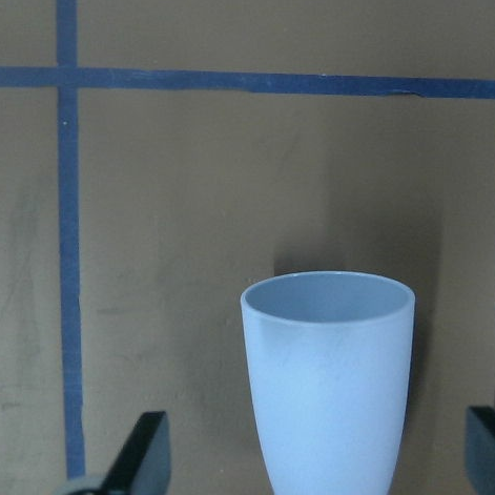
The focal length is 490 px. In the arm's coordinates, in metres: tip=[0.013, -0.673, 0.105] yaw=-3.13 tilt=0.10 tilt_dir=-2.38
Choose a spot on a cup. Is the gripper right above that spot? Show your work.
Cup: pixel (330, 332)
Where the gripper would land: (299, 379)
Error right in the image ≈ 0.012 m
Error up in the image ≈ 0.021 m
Image right, in the arm's axes = (cos(yaw), sin(yaw)) = (cos(-3.13), sin(-3.13)) = (-1.000, -0.012)
Image up, in the arm's axes = (-sin(yaw), cos(yaw)) = (0.012, -1.000)
Move = error right × image right + error up × image up = 0.012 × (-1.000, -0.012) + 0.021 × (0.012, -1.000) = (-0.012, -0.021) m
Target = tip + move = (0.013, -0.673) + (-0.012, -0.021) = (0.001, -0.694) m
Distance to move = √((-0.012)² + (-0.021)²) = 0.024 m
Lined up (within 0.02 m)? 0.024 ≥ 0.02, so no
